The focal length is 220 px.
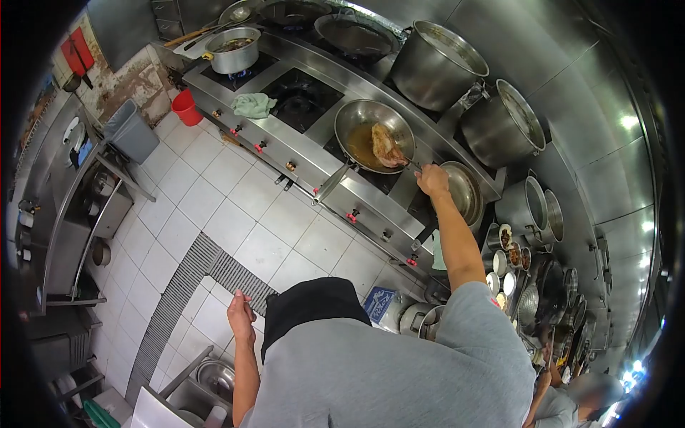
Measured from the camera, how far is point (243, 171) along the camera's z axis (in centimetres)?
144.8

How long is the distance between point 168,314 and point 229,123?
4.493 ft

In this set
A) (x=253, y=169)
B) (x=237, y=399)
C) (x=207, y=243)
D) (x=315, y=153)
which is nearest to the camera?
(x=237, y=399)

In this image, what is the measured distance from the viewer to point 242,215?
1.41 meters

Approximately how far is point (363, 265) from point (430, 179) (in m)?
1.06

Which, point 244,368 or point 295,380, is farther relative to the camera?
point 244,368

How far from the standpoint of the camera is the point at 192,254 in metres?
1.28

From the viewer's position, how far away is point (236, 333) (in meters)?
0.43

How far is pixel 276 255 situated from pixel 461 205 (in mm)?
1162

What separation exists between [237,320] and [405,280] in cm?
139.9

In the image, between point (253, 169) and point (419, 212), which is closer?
point (419, 212)

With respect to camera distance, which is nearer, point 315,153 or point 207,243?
point 315,153

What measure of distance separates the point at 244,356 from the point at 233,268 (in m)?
1.08

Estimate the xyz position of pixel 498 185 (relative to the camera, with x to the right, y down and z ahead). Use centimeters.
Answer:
(76.6, -18.8, 86.0)

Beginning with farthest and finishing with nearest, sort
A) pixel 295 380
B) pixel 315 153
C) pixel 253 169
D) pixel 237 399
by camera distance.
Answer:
pixel 253 169
pixel 315 153
pixel 237 399
pixel 295 380

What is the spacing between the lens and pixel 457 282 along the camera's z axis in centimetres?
37.5

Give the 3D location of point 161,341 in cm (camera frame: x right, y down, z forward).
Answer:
(-138.2, 90.1, 106.1)

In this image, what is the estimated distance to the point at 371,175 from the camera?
81.6 centimetres

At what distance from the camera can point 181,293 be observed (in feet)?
3.94

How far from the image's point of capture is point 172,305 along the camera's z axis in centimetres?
115.6

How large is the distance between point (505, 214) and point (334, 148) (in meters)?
0.85

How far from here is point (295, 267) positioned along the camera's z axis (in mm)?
1452

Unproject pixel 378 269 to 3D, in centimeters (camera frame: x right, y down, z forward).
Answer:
(26.9, 33.3, 155.7)
